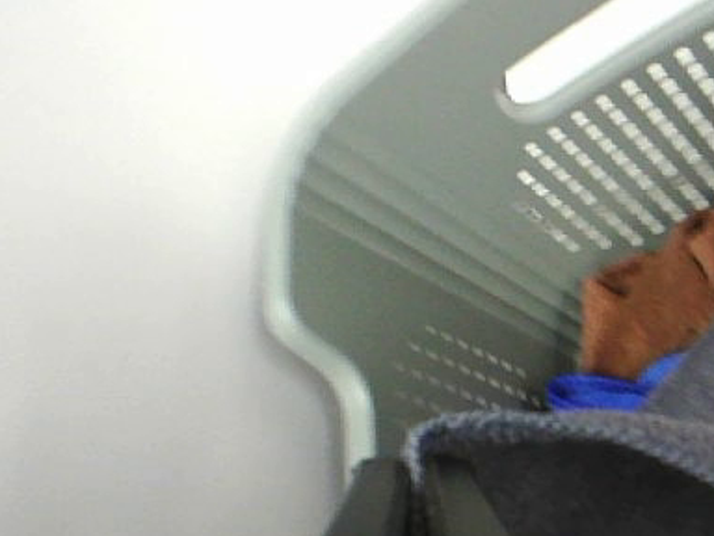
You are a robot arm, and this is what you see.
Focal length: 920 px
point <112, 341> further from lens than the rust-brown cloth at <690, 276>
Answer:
No
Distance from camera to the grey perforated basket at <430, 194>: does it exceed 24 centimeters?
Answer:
Yes
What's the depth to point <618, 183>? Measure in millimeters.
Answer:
361
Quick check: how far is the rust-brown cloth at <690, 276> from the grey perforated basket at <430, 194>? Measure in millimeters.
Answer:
100
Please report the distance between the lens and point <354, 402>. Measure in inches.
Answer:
12.0
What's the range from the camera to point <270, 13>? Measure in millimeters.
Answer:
388
